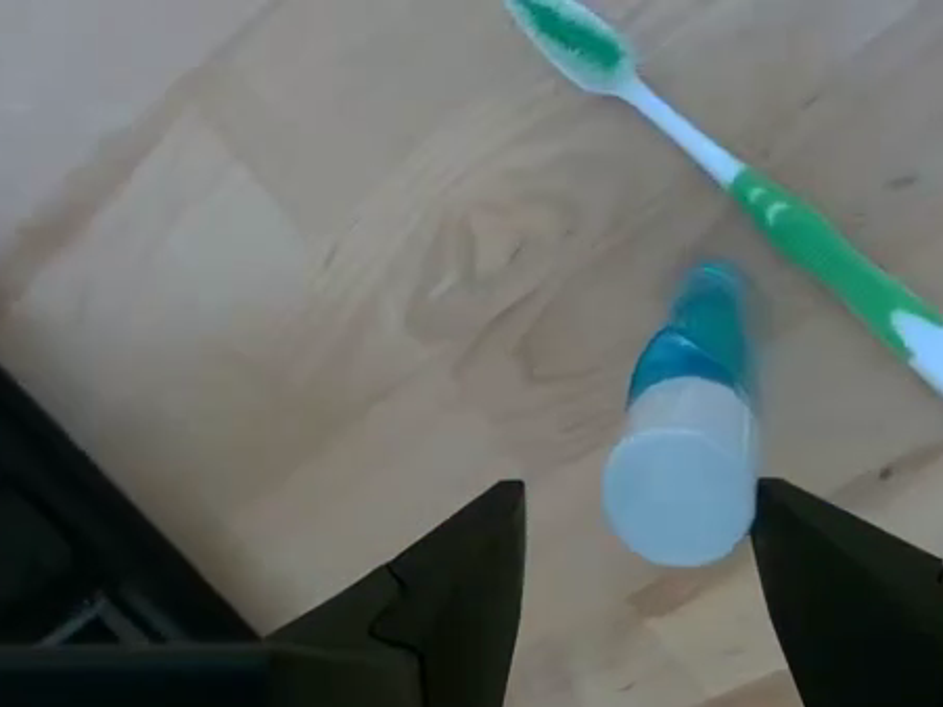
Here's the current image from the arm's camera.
If the only one of the upright blue tube seen at (691,448) and the green-and-white brush seen at (797,241) left unmoved is the one nearest the lens, is the upright blue tube seen at (691,448) left unmoved?
yes

If an ultrasonic sensor beside the lens pinged both, which echo would return first: the upright blue tube seen at (691,448) or the green-and-white brush seen at (797,241)?
the upright blue tube

Would at least one of these be false in the camera view: 'the green-and-white brush seen at (797,241) is right of the gripper', 'the gripper is left of the green-and-white brush seen at (797,241)'?
no

